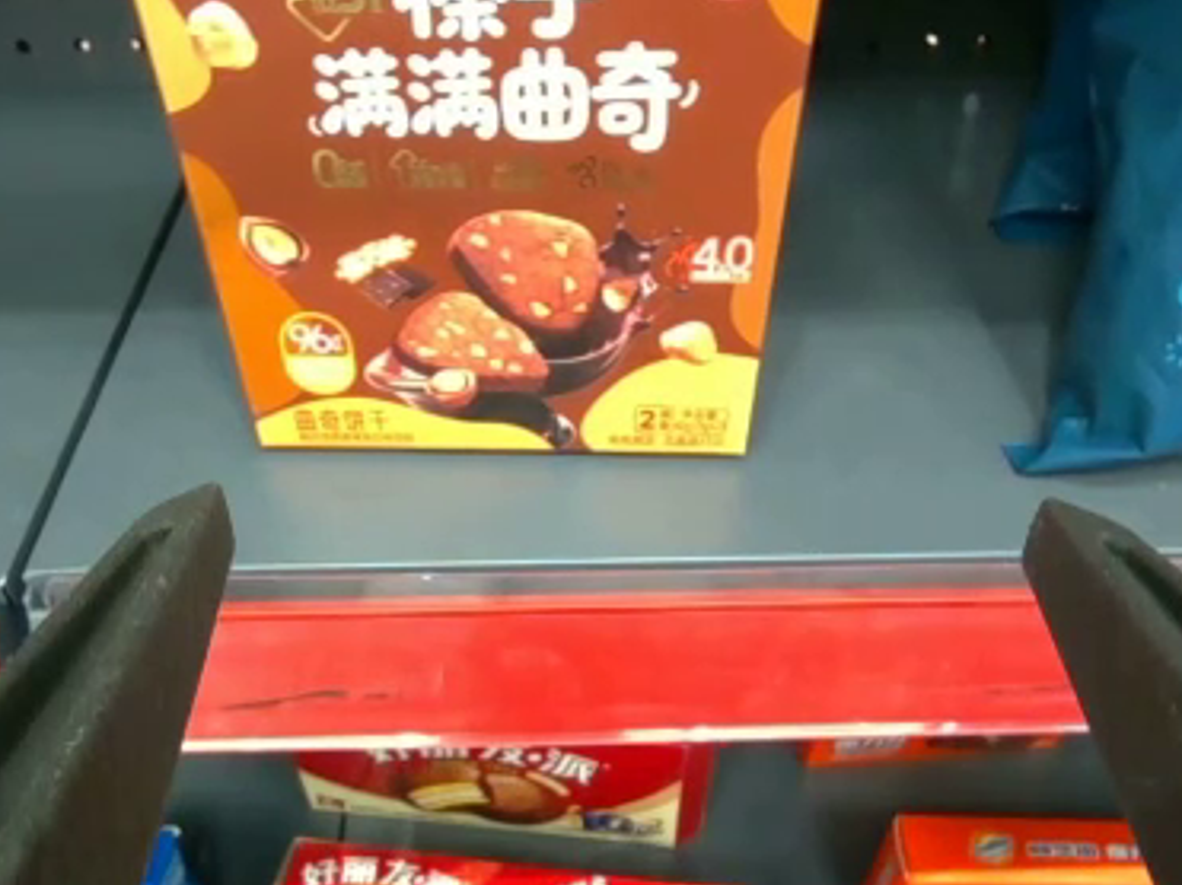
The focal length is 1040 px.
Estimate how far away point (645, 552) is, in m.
0.27
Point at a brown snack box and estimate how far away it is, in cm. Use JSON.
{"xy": [492, 154], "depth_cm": 22.2}
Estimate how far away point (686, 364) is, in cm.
26.2
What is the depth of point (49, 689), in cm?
8.9
